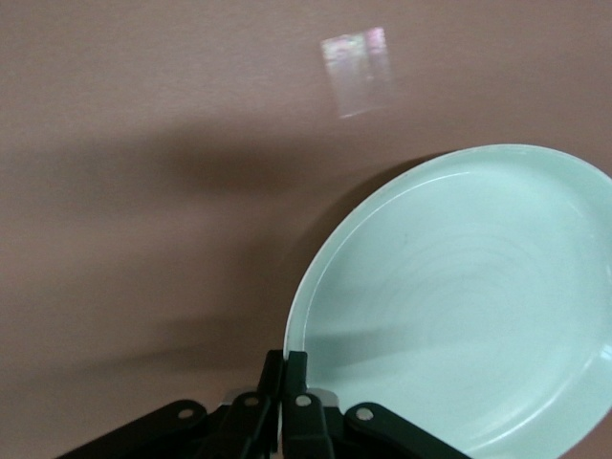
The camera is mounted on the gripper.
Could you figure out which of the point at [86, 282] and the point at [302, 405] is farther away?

point at [86, 282]

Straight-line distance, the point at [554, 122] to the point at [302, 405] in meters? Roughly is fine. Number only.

0.16

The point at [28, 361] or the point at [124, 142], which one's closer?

point at [124, 142]

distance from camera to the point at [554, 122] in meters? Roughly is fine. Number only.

0.16

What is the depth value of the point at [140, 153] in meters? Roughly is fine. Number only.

0.14

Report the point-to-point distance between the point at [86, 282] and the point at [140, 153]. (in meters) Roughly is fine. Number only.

0.06

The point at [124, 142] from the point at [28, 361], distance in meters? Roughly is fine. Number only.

0.11

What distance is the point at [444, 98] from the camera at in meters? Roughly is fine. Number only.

0.15

